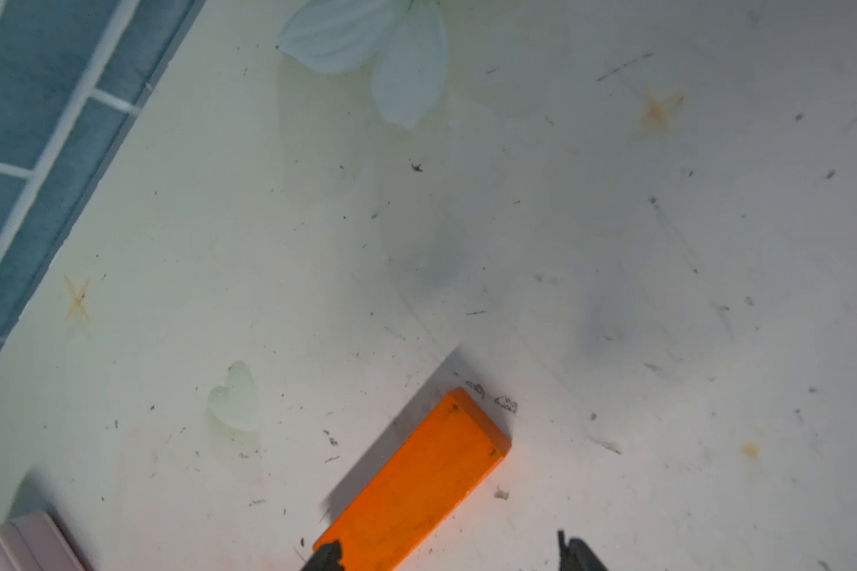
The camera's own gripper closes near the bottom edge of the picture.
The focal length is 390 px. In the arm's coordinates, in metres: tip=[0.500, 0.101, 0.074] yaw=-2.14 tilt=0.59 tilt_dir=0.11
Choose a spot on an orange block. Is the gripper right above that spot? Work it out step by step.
Orange block: at (457, 445)
Going straight down, the gripper lands at: (502, 478)
Error right in the picture ≈ -0.012 m
Error up in the picture ≈ 0.014 m
Picture right, in the arm's axes = (cos(yaw), sin(yaw)) = (cos(-2.14), sin(-2.14)) = (-0.539, -0.842)
Picture up, in the arm's axes = (-sin(yaw), cos(yaw)) = (0.842, -0.539)
Move = error right · picture right + error up · picture up = -0.012 · (-0.539, -0.842) + 0.014 · (0.842, -0.539) = (0.018, 0.003) m
Target = tip + move = (0.500, 0.101) + (0.018, 0.003) = (0.518, 0.104) m
Distance to move = √(0.018² + 0.003²) = 0.018 m
Lined up (within 0.02 m)? 0.018 < 0.02, so yes
